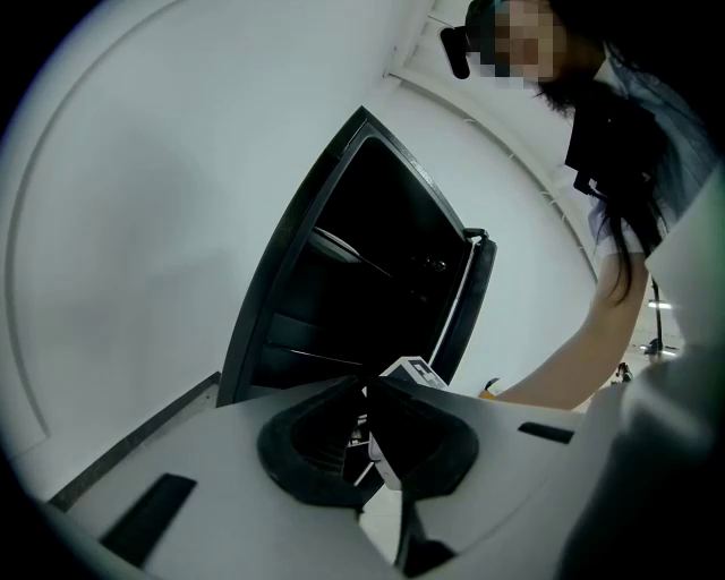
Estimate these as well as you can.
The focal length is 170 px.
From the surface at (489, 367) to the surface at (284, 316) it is 1436mm.
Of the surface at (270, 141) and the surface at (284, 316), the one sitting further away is the surface at (270, 141).
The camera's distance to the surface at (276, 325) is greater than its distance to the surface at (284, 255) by 288mm.
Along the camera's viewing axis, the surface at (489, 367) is 1065mm out.
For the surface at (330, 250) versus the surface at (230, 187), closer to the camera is the surface at (330, 250).
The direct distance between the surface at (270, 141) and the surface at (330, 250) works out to 646mm.
